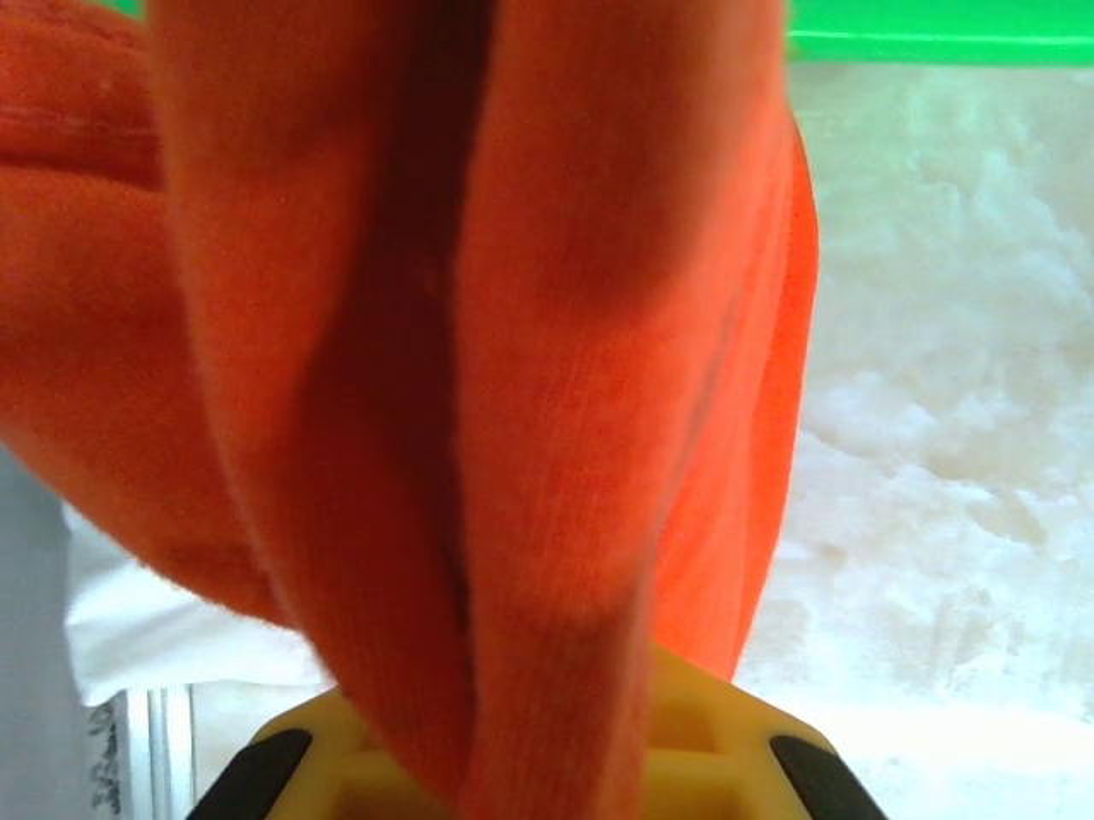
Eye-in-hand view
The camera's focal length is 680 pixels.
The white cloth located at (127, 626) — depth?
The white cloth located at (127, 626) lies at roughly 217 mm from the camera.
